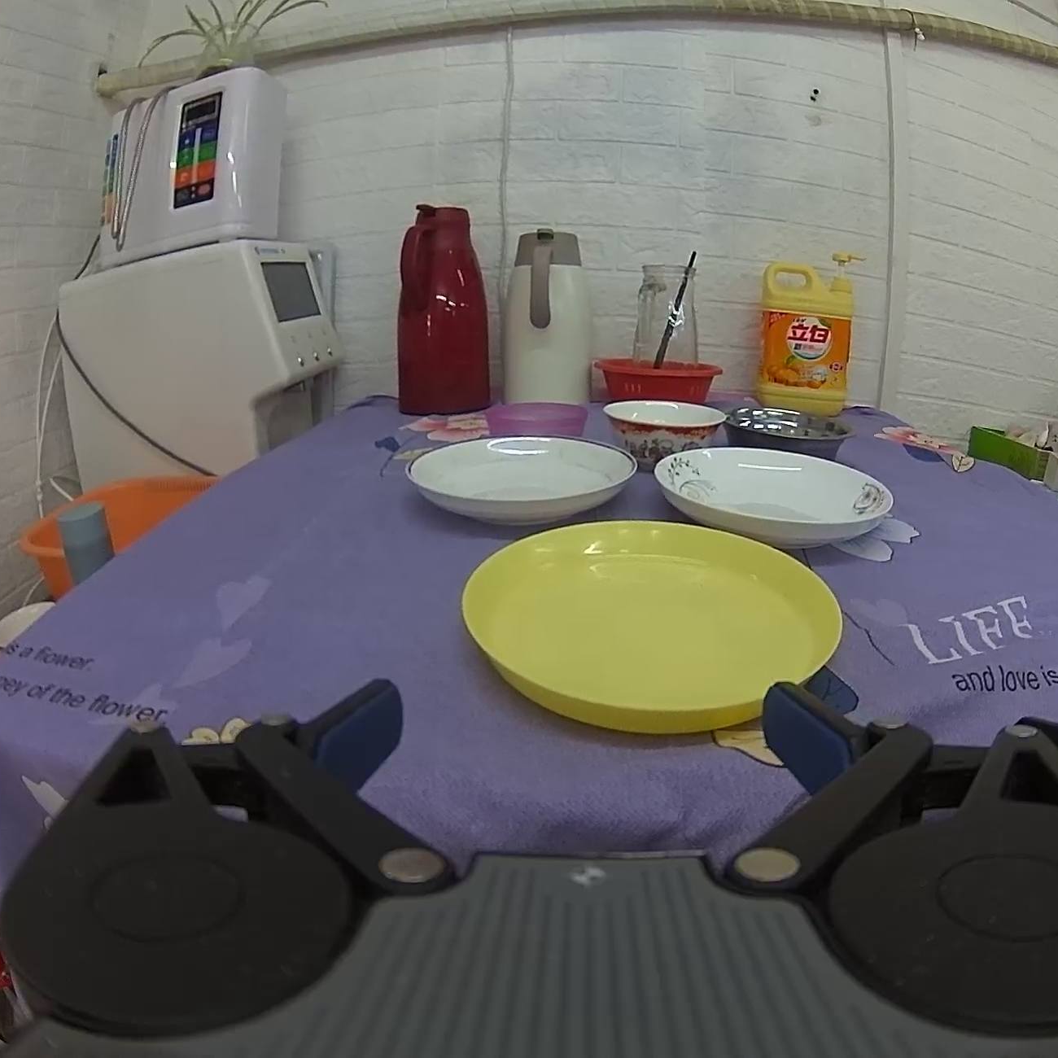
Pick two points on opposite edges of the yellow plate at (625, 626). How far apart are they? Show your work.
Real size ≈ 17.0 cm
Edges: (464, 618), (840, 636)
Apparent size = √((840 − 464)² + (636 − 618)²) = 376 px
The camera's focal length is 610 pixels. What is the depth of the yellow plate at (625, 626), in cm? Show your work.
Depth = focal length × real size / apparent size = 610 × 17.0 / 376 = 27.6 cm
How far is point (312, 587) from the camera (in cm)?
31.8
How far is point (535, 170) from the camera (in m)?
0.830
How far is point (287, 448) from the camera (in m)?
0.604
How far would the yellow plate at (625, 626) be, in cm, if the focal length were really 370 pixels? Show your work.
Depth = focal length × real size / apparent size = 370 × 17.0 / 376 = 16.7 cm
